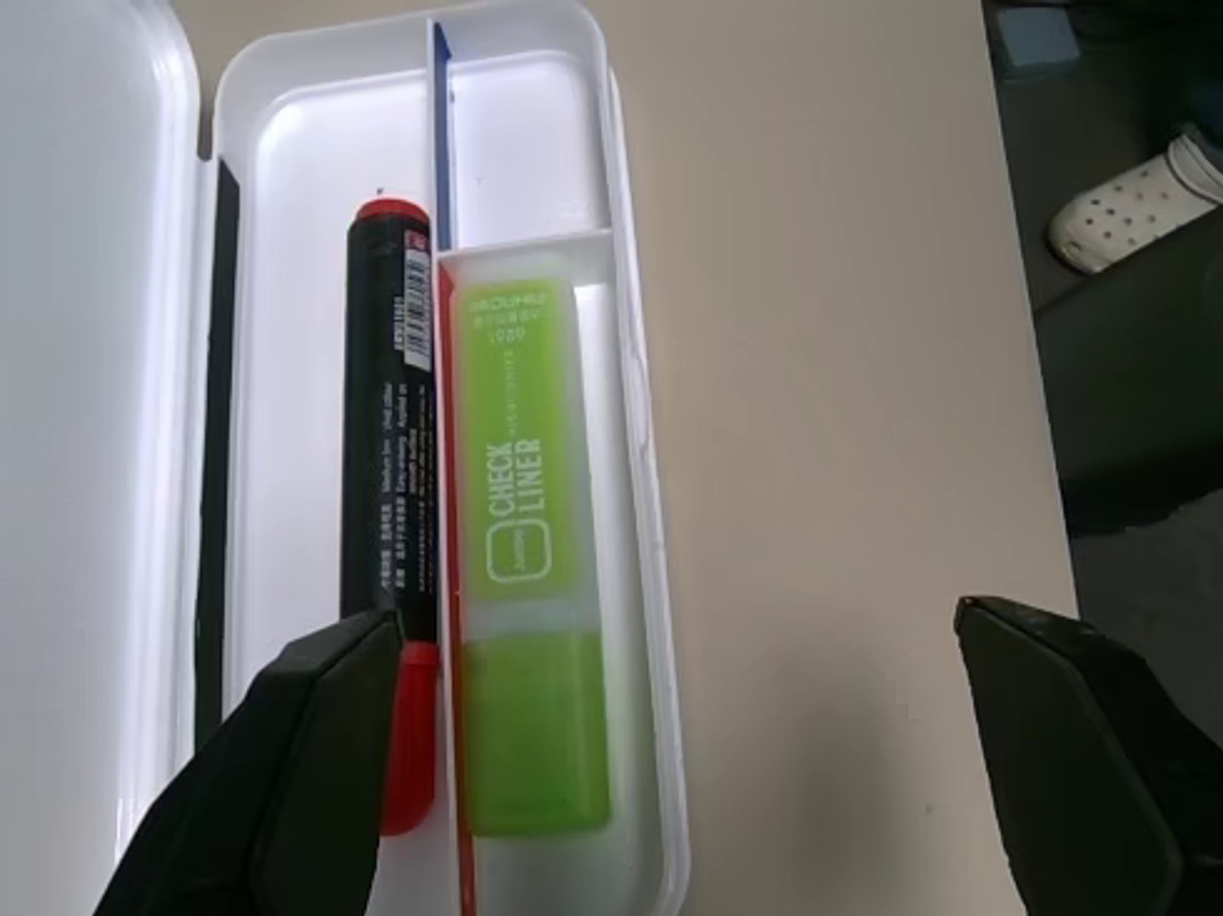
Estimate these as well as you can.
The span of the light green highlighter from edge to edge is 24 millimetres.
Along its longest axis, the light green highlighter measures 104 millimetres.
